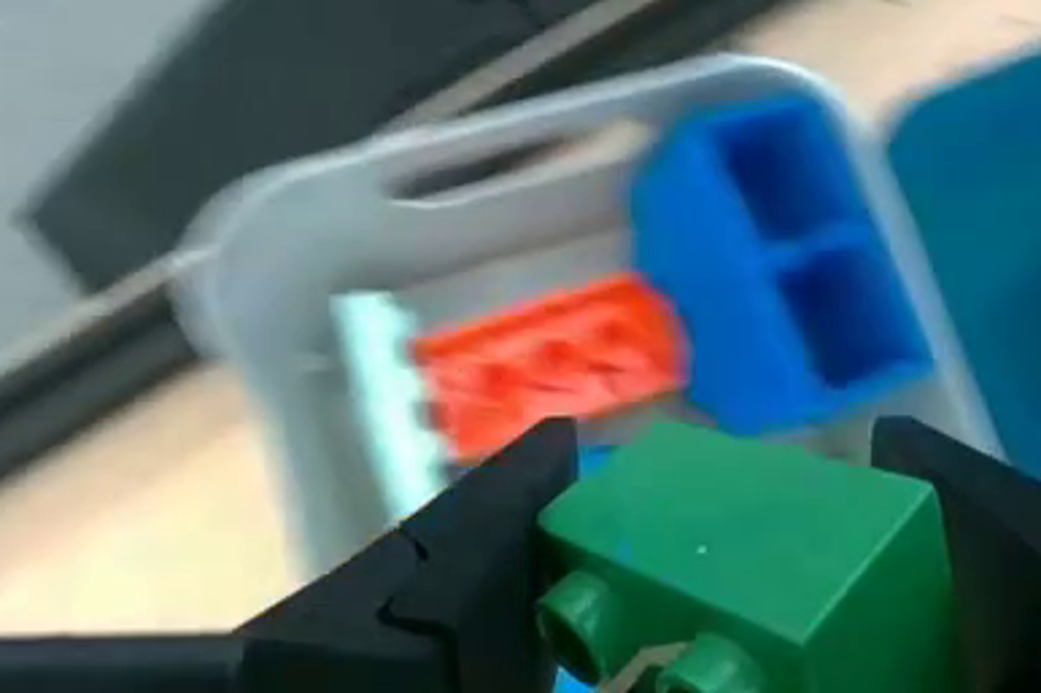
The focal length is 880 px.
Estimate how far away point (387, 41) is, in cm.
64.1
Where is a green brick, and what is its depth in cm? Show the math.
Location: (748, 551)
Edges: (543, 595), (950, 595)
Apparent size = 950 - 543 = 407 px
Physical size: about 3.6 cm
Depth = focal length * physical size / apparent size = 880 * 3.6 / 407 = 7.8 cm
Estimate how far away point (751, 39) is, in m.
0.277
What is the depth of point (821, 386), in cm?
17.5
